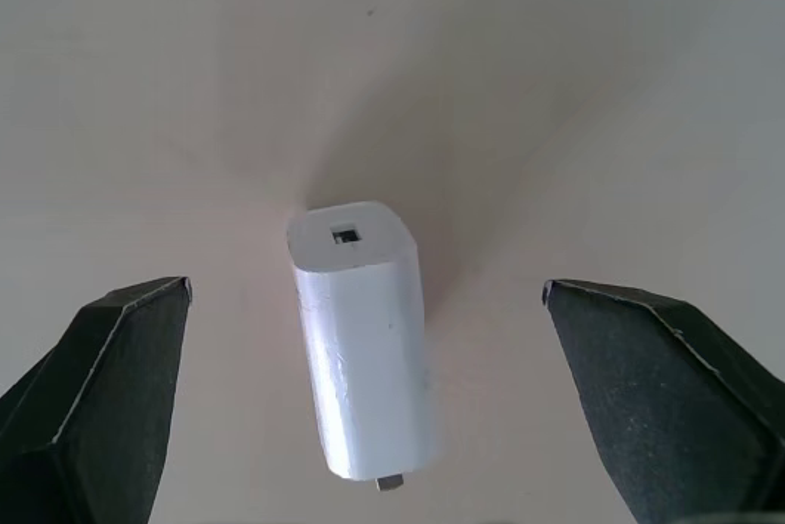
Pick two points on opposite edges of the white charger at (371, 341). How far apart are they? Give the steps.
Physical span: about 2.2 cm
Edges: (307, 352), (423, 333)
Apparent span = sqrt((423 - 307)^2 + (352 - 333)^2) = 118 px
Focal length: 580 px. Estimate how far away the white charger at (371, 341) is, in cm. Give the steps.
Distance from the camera = focal length * physical span / apparent span = 580 * 2.2 / 118 = 10.8 cm
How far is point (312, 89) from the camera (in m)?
0.123
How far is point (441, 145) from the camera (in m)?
0.127
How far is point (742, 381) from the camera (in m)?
0.065
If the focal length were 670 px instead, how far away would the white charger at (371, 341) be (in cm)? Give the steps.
Distance from the camera = focal length * physical span / apparent span = 670 * 2.2 / 118 = 12.5 cm
